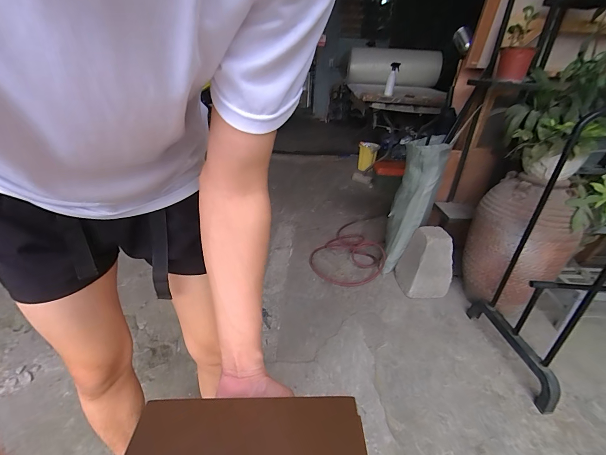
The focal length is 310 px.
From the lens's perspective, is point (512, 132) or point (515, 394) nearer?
point (515, 394)

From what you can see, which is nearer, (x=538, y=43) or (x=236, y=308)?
(x=236, y=308)

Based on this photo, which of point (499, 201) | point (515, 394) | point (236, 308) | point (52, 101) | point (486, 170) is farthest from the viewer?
point (486, 170)

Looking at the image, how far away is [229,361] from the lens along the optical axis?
394 millimetres

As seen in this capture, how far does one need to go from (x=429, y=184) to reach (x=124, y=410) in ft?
4.226

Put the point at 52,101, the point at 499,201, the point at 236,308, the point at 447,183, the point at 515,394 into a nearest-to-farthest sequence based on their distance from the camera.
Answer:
1. the point at 52,101
2. the point at 236,308
3. the point at 515,394
4. the point at 499,201
5. the point at 447,183

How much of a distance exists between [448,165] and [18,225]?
5.600 ft

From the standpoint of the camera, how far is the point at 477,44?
1423mm

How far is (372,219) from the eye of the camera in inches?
87.56

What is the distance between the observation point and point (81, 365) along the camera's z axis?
0.503 meters

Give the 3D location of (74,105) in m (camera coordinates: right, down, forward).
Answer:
(-0.173, -0.092, 0.233)

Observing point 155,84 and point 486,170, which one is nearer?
point 155,84

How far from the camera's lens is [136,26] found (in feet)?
0.643

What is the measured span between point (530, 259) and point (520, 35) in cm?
88.3

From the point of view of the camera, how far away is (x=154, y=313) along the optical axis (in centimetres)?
128.3

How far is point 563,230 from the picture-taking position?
1.121m

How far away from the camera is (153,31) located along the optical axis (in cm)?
20.2

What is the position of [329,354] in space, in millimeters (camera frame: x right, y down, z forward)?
(101, 478, 1166)

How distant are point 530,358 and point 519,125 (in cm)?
88.5

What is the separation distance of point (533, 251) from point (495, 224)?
0.158 m

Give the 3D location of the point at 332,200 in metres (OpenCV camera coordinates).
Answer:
(0.237, -0.215, 2.481)

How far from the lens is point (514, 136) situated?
1236mm

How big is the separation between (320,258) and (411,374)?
0.737m
